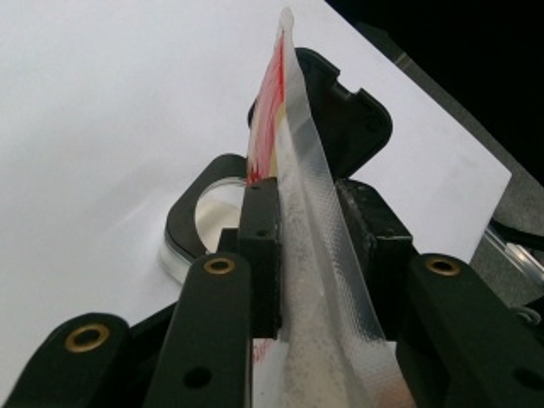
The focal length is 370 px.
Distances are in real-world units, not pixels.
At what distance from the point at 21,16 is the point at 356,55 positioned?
333mm

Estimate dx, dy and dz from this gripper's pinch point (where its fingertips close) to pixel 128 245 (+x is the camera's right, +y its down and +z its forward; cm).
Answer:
(-11.7, 2.9, 16.5)

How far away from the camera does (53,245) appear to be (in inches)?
10.21

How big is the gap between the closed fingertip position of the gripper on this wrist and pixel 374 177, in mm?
283

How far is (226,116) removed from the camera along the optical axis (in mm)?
345

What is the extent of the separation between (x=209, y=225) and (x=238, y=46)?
0.636ft

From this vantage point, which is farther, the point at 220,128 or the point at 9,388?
the point at 220,128

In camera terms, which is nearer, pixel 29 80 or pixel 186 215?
pixel 186 215

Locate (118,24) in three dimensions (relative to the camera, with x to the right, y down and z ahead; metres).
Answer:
(-0.142, -0.166, 0.339)

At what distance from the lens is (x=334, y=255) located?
0.08 meters

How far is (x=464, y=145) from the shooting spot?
43.7cm

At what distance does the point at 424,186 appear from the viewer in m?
0.40

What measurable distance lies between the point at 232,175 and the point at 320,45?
10.07 inches

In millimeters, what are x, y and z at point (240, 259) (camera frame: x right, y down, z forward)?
(-7, 11, 77)

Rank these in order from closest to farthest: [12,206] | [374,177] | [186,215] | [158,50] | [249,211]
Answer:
1. [249,211]
2. [186,215]
3. [12,206]
4. [158,50]
5. [374,177]

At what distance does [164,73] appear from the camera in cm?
33.8

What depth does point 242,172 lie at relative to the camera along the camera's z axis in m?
0.24

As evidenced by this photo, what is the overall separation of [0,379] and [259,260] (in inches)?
9.37

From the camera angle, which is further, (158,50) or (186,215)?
(158,50)

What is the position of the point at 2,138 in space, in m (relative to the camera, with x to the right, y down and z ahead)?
(-0.201, -0.049, 0.272)

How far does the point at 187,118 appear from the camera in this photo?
13.02 inches

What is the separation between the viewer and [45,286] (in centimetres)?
24.9

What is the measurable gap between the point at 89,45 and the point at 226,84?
125 millimetres

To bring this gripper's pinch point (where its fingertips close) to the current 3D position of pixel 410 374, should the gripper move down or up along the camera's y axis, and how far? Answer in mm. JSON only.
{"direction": "down", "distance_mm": 33}

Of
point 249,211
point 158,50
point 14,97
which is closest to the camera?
point 249,211

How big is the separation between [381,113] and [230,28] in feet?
0.84

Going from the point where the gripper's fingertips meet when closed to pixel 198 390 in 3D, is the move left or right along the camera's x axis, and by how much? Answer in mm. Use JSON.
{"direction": "left", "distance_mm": 19}
